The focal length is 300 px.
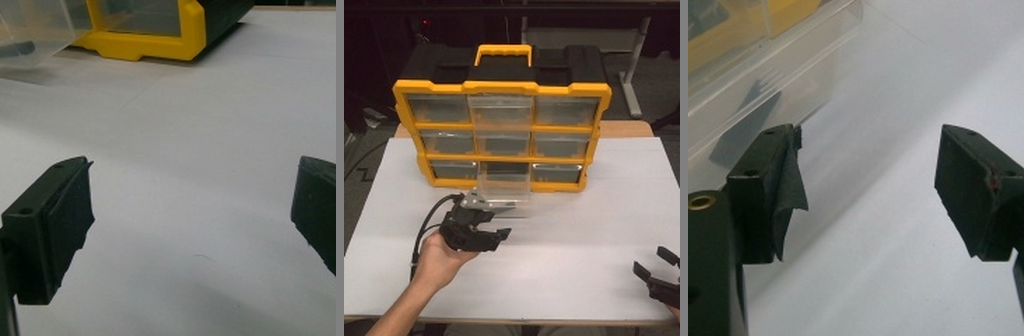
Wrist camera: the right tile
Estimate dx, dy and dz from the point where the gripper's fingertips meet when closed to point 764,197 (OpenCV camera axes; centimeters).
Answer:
(-2.7, 1.2, -2.8)

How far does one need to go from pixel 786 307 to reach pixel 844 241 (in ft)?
0.17

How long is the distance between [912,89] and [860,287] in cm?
15.8

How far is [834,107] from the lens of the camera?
9.24 inches

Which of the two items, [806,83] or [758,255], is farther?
[806,83]

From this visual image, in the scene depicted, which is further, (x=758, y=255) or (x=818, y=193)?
(x=818, y=193)

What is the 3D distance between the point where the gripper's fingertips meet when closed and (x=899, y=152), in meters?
0.12

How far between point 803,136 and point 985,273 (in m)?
0.15

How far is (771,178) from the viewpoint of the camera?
0.09 metres

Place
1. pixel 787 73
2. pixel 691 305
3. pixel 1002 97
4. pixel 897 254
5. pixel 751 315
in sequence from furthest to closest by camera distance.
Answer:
pixel 1002 97
pixel 897 254
pixel 751 315
pixel 787 73
pixel 691 305

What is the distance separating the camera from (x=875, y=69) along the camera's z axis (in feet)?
0.83

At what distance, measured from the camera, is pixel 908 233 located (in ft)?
0.66

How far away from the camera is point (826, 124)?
22.8 centimetres

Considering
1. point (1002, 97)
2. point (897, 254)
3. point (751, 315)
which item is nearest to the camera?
point (751, 315)

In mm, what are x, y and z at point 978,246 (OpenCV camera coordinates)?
(36, 23, 89)

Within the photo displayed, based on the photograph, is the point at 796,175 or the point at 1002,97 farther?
the point at 1002,97

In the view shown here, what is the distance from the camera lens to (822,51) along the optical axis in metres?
0.14

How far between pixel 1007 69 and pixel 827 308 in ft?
0.81

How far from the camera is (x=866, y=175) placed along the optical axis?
0.704 ft

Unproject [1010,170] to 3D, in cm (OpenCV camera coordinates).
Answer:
(4.2, 0.1, 8.2)

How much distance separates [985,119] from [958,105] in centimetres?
2.4

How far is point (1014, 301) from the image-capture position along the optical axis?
0.627 feet

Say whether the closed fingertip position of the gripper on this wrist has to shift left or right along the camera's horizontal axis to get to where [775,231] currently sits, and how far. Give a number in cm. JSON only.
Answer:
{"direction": "left", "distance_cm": 2.6}

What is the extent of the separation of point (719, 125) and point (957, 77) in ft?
0.69

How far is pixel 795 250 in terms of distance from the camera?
18.9 cm

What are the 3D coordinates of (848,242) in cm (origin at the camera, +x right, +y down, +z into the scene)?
(-0.5, 4.8, 19.5)

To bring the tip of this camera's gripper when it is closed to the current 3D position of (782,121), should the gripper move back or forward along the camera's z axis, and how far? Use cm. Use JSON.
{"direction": "forward", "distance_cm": 7.7}
